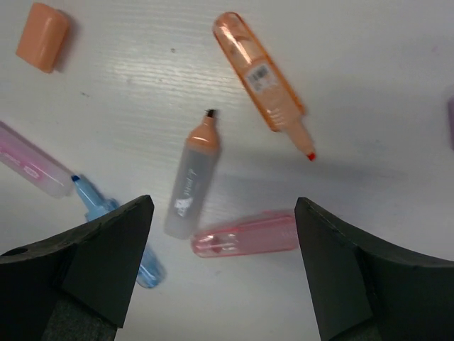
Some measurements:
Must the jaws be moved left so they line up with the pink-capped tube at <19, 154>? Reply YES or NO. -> YES.
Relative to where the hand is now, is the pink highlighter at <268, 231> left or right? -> From what I can see, right.
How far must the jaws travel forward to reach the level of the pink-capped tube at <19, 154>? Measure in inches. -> 2.6 inches along the approach axis.
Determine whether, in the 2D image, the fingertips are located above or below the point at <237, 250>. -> The fingertips appear above the point at <237, 250> in the 2D image.
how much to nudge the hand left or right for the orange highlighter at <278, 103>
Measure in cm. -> 3.5 centimetres right to line up with the orange highlighter at <278, 103>.
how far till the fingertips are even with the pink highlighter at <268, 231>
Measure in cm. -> Something like 1.8 centimetres.
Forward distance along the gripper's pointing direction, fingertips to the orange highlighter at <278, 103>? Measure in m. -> 0.071 metres more.
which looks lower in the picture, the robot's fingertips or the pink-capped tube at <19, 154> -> In the picture, the robot's fingertips appear lower than the pink-capped tube at <19, 154>.
